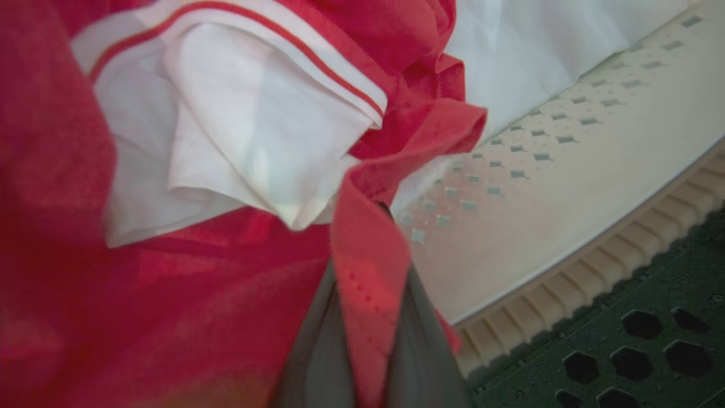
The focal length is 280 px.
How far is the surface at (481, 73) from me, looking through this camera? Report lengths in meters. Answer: Depth: 0.148 m.
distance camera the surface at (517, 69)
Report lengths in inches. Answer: 5.7 in or so.
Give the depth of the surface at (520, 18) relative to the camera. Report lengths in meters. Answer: About 0.138 m.
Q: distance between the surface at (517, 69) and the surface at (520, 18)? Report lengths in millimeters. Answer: Around 25 mm.
